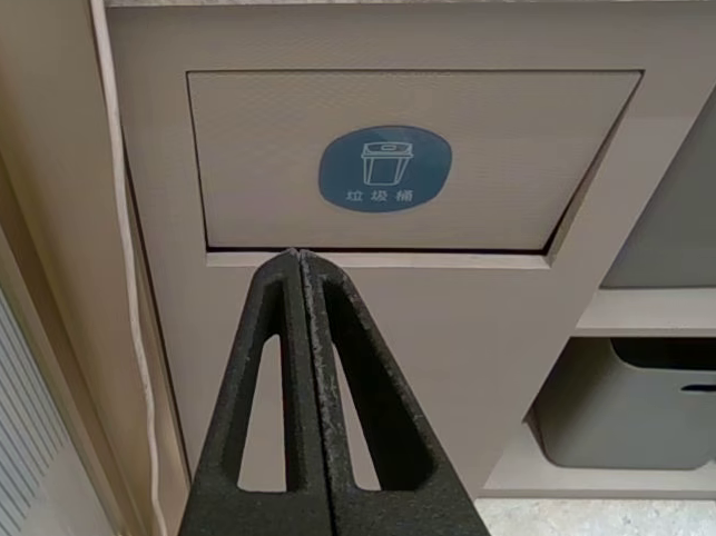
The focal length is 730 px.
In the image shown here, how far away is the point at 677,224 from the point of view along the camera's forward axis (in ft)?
2.415

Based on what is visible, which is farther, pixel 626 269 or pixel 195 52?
pixel 626 269

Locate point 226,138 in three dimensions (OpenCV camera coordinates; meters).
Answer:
(-0.098, -0.095, 0.533)

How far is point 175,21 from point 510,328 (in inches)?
17.81

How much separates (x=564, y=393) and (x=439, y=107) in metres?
0.629

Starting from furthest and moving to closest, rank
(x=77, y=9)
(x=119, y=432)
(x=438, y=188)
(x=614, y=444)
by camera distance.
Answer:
(x=614, y=444), (x=119, y=432), (x=438, y=188), (x=77, y=9)

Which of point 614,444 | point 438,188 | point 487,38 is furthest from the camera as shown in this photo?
point 614,444

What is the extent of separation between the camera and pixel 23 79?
1.337ft

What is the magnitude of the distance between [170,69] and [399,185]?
207mm

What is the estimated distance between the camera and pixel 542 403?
3.690 ft

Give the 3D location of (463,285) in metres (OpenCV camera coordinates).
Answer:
(0.092, 0.016, 0.690)

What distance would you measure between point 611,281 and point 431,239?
0.250 meters

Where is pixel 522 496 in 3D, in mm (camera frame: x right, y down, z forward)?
(241, 344, 1134)

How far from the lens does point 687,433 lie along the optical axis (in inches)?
40.76

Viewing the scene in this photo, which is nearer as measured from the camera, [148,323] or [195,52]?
[195,52]

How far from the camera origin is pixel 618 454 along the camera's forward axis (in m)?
1.096

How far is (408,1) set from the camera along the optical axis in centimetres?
42.1

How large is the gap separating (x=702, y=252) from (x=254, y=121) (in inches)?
19.12

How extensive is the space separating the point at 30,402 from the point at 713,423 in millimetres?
859

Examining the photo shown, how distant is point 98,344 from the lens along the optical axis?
63.2 cm

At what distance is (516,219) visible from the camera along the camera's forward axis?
64.4cm

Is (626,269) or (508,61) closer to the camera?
(508,61)

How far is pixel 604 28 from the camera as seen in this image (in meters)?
0.489
